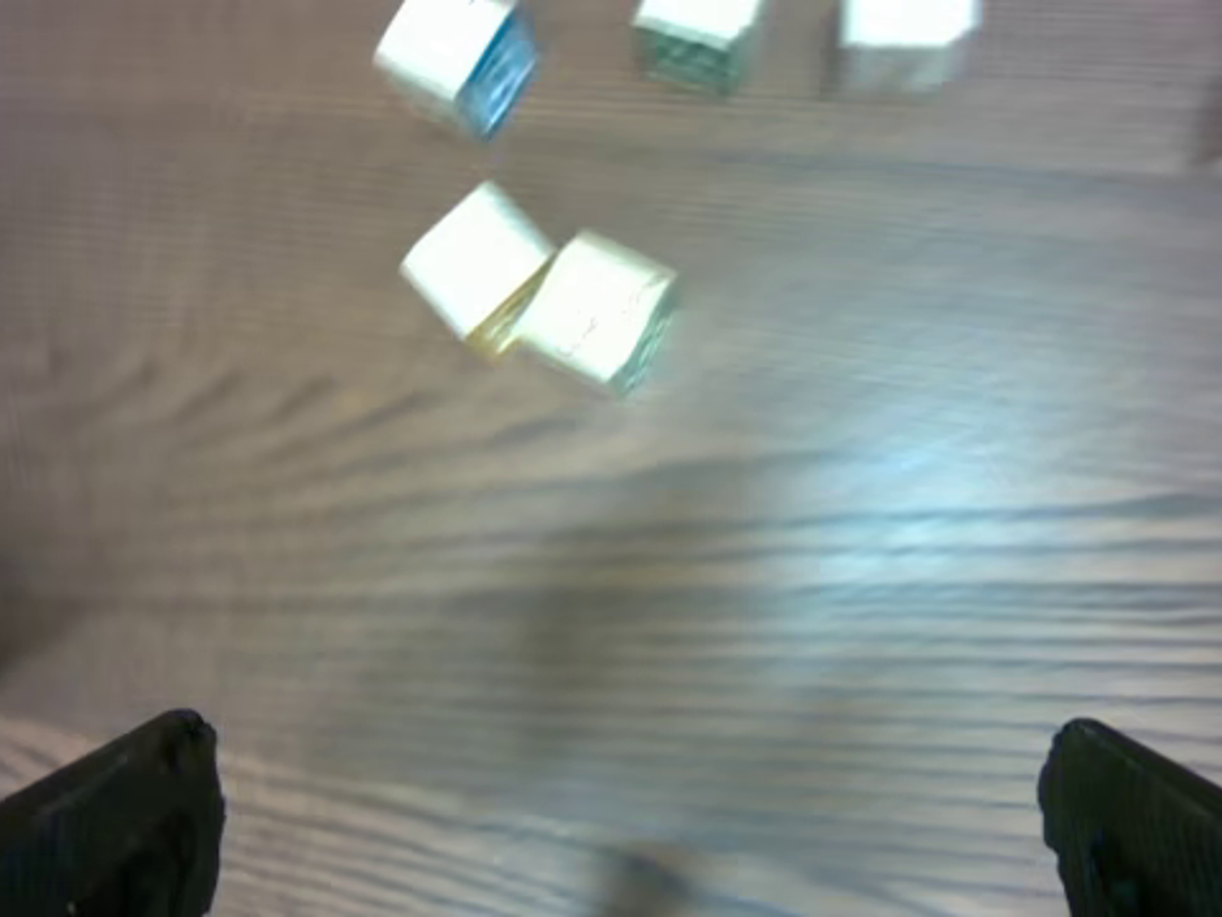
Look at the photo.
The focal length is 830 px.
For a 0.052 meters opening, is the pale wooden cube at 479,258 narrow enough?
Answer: yep
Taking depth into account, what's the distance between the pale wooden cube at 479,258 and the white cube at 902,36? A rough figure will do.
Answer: It's about 0.13 meters.
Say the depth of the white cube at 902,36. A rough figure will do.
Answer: 0.22 meters from the camera.
